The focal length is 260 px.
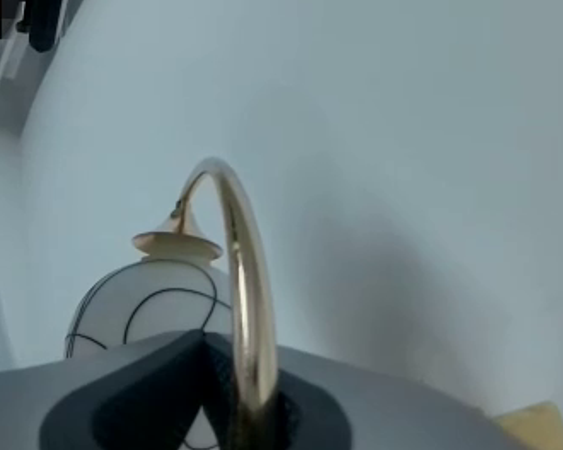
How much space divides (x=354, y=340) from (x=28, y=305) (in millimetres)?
1900

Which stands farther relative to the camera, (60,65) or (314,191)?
(60,65)

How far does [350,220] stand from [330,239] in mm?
48

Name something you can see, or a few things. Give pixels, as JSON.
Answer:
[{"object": "stem", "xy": [249, 283]}, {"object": "globe", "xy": [128, 309]}]

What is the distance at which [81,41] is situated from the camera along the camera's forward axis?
0.782 metres

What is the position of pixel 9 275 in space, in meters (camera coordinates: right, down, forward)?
(-1.729, 0.391, 1.070)

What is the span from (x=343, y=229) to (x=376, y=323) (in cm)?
17.1

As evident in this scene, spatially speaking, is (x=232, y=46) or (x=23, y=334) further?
(x=23, y=334)

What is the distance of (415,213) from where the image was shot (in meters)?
0.410

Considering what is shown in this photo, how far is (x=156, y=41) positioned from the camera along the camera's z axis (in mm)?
582

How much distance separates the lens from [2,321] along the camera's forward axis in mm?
992

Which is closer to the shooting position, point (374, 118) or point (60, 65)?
point (374, 118)

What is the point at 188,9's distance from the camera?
528mm

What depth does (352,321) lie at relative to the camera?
0.460 m

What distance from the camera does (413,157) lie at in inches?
15.80

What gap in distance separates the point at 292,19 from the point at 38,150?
1.587m

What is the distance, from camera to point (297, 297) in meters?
0.494

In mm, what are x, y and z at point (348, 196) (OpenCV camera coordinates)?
(115, -46, 445)
